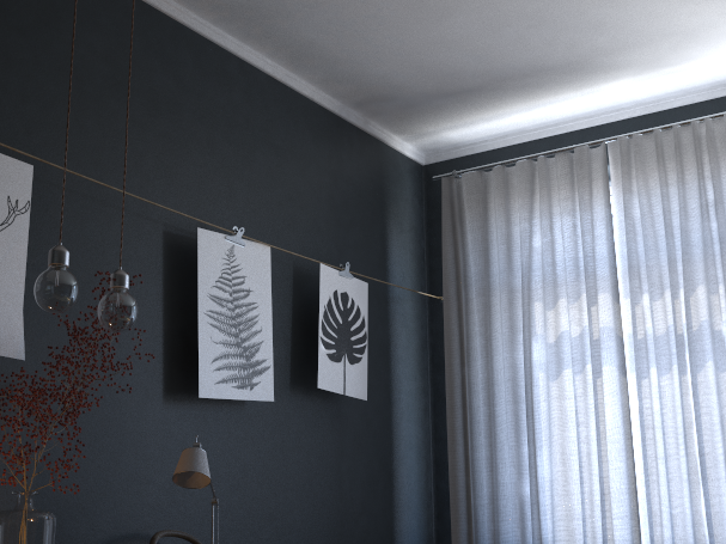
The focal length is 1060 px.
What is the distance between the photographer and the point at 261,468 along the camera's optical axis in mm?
4372

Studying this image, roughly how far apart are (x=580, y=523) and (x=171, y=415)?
2088mm

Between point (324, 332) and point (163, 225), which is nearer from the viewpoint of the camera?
point (163, 225)

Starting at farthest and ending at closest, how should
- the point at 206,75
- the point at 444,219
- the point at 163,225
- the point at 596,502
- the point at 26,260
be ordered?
the point at 444,219, the point at 596,502, the point at 206,75, the point at 163,225, the point at 26,260

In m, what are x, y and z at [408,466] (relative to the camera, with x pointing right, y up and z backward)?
(0.23, -0.98, -5.37)

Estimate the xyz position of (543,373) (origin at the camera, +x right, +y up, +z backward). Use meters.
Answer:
(0.88, -0.50, -5.20)

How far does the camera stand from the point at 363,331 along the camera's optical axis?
4.99 meters

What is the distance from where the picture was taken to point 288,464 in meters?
4.53

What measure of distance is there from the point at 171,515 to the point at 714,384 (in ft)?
8.01

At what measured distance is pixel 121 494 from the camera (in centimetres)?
369

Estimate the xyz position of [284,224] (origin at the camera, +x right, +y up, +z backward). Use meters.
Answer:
(-0.36, 0.22, -4.77)

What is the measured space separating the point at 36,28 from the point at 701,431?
10.5ft

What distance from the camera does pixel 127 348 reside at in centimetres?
382

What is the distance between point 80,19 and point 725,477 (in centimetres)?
326

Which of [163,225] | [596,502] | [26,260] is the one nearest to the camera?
[26,260]

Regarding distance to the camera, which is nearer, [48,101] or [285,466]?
[48,101]

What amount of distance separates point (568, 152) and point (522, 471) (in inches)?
63.2

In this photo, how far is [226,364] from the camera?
413cm

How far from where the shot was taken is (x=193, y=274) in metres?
4.18

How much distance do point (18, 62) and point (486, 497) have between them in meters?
2.99

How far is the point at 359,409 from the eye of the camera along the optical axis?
16.6 feet

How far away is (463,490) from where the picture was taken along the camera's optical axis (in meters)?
5.26
